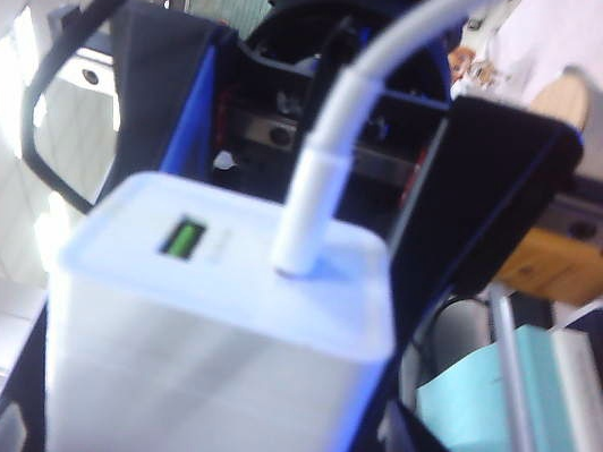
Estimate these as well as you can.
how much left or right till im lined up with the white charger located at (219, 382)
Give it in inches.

0.2 to the right

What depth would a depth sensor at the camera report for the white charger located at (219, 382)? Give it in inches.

2.5

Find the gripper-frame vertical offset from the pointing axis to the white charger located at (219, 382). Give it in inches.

1.1 up

